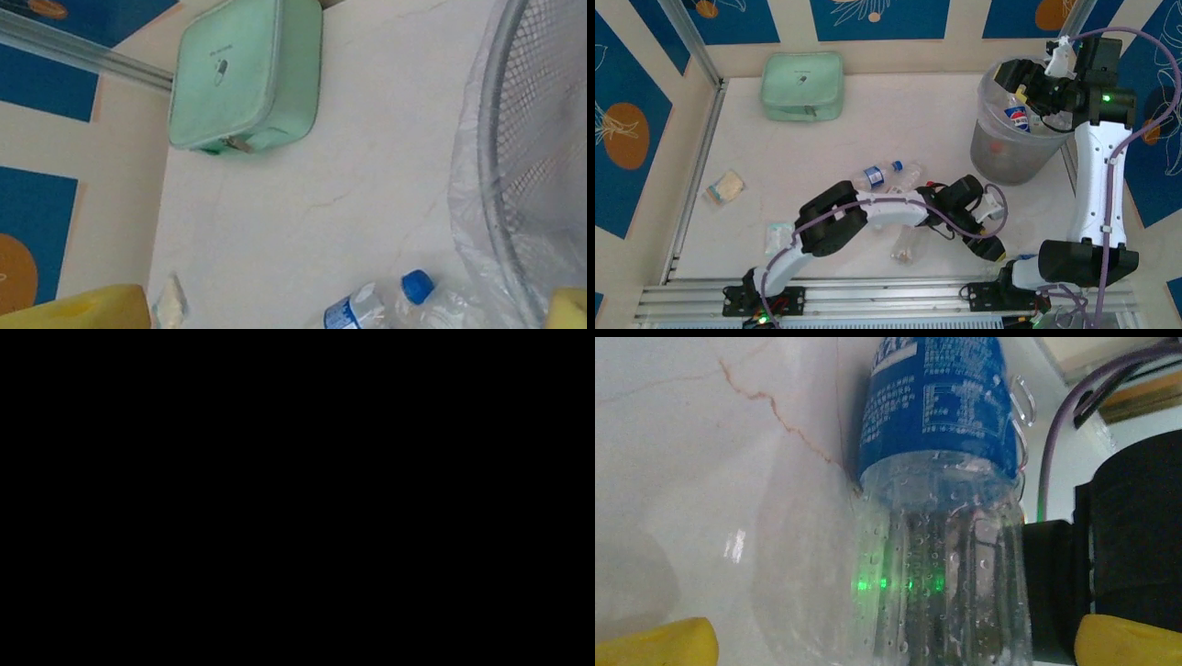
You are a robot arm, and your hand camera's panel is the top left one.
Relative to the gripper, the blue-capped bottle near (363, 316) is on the right.
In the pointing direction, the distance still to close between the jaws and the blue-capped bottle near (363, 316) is 0.281 m.
